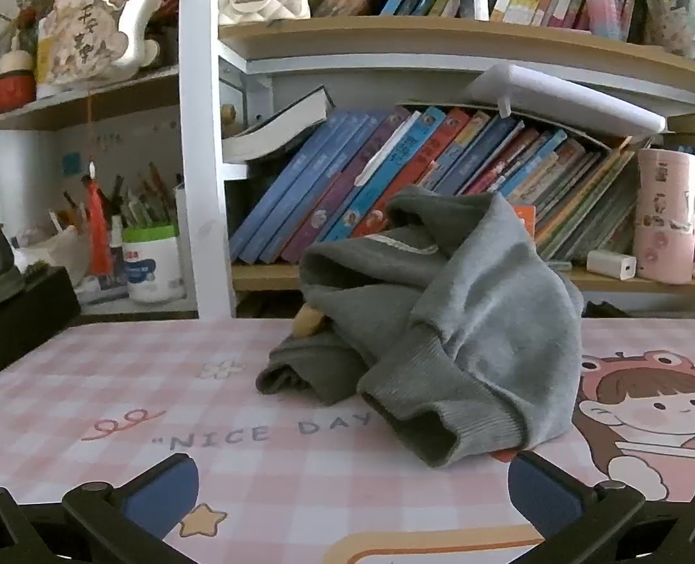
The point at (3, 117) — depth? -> approx. 564mm
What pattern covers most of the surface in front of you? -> It has a pink and white checked pattern.
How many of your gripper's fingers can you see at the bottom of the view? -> I can see two gripper fingers, one on each side.
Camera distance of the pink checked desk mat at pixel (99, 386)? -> approx. 366mm
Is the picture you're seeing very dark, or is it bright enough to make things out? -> Bright enough to make things out
